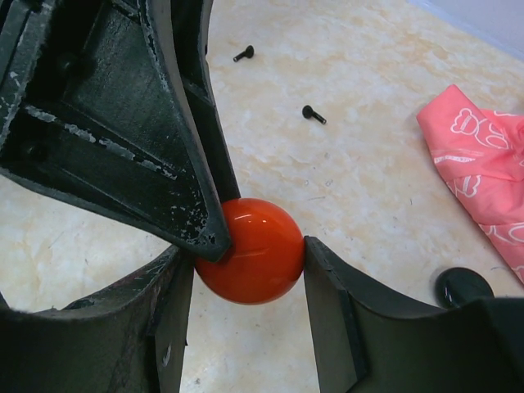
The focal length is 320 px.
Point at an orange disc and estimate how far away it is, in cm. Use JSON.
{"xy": [263, 265], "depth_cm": 12.9}
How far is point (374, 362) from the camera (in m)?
0.063
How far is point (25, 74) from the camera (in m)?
0.084
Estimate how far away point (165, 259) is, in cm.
11.1
